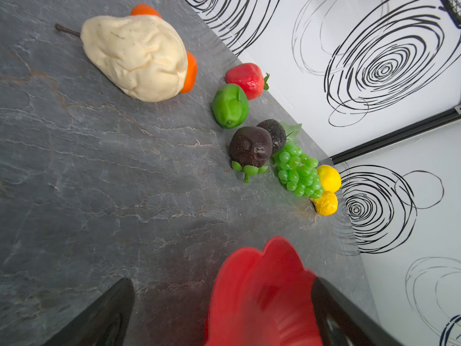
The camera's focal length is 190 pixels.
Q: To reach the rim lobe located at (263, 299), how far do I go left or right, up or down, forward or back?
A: Head 2.0 in right, 5.6 in down and 3.4 in forward.
